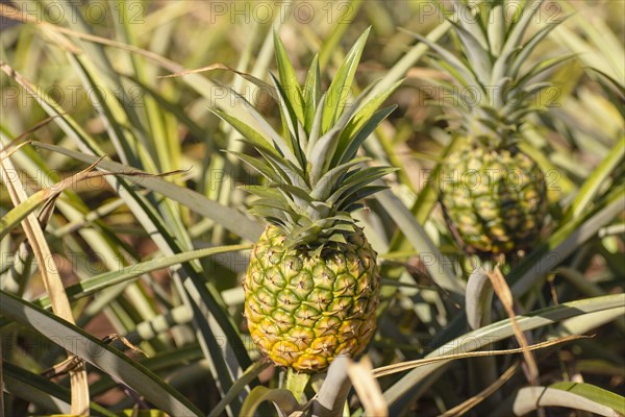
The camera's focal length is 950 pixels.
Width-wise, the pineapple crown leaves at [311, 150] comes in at 0.163 m.
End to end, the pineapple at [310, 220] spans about 0.267 m.
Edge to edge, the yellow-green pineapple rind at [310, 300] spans 0.118 m.
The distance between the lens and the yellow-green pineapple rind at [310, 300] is 0.798 m.
